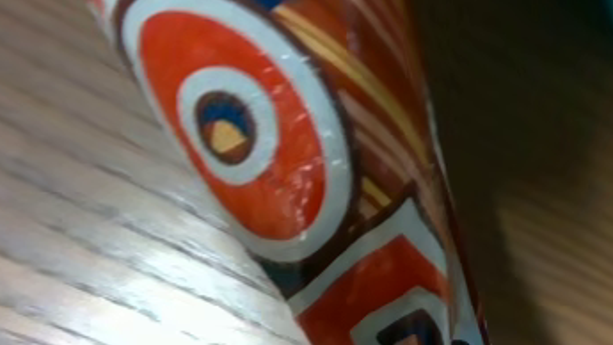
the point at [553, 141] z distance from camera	117 millimeters.
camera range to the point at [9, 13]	112 millimeters.
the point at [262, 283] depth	126 millimeters.
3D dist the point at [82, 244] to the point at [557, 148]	99 millimeters.
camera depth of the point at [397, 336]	60 millimeters.
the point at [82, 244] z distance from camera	123 millimeters.
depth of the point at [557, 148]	117 millimeters.
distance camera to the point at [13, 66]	115 millimeters.
